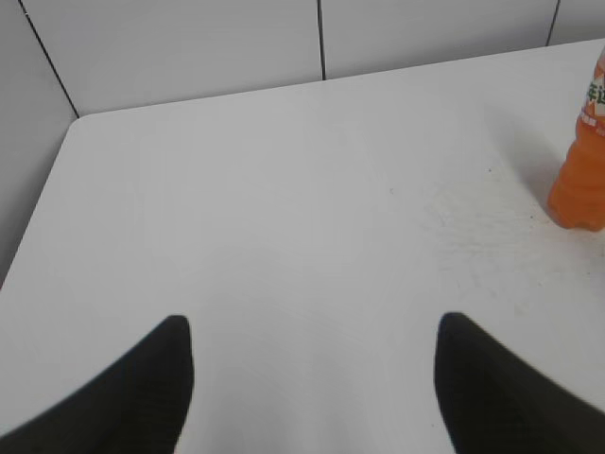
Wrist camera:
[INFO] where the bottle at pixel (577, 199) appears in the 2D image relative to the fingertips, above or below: above
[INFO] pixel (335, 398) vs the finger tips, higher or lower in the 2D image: lower
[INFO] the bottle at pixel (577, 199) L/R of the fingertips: right
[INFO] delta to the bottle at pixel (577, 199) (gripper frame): right by 26.2 cm, then down by 7.7 cm, then forward by 33.3 cm
